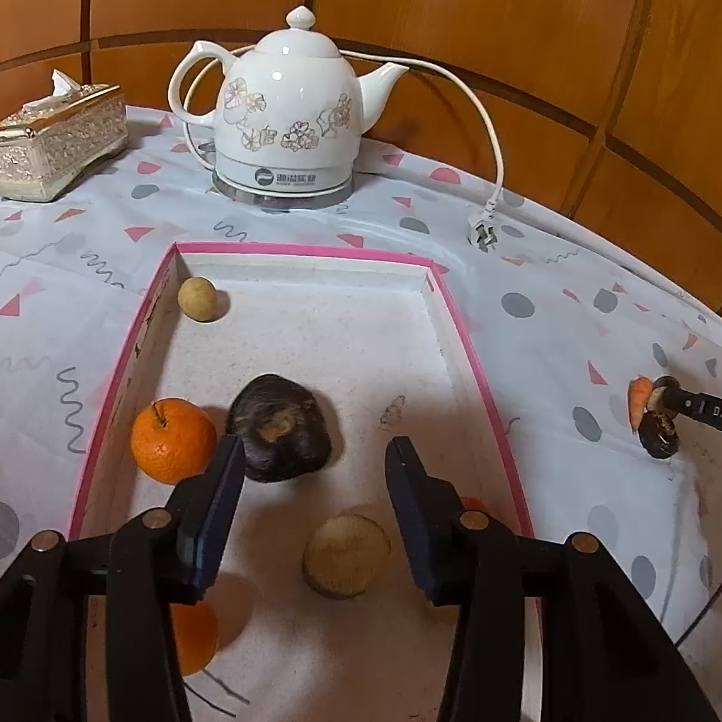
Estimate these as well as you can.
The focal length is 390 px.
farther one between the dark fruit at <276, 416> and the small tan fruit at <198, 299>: the small tan fruit
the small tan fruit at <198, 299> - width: 2.5 cm
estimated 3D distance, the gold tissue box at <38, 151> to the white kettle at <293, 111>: 26.9 cm
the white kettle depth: 28.5 cm
